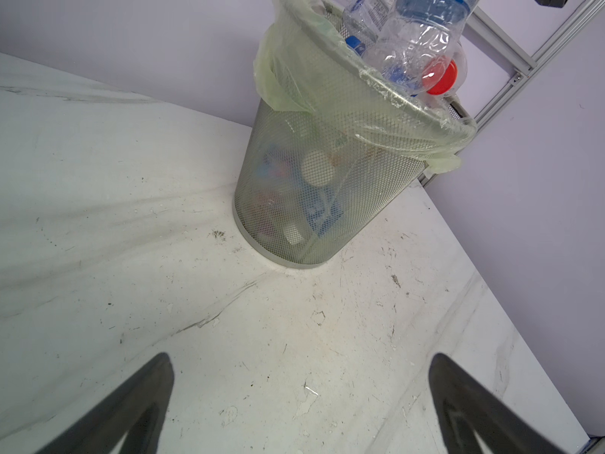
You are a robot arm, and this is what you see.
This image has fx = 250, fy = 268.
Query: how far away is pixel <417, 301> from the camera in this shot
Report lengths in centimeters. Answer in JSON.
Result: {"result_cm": 51.2}
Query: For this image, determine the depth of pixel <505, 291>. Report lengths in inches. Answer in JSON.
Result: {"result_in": 27.9}
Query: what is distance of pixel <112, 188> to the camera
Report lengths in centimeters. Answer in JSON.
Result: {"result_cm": 36.3}
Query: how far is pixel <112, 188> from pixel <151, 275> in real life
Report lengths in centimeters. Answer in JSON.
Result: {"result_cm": 14.2}
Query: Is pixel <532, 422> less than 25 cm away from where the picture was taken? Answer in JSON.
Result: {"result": false}
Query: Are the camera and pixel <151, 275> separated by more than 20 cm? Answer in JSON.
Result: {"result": true}
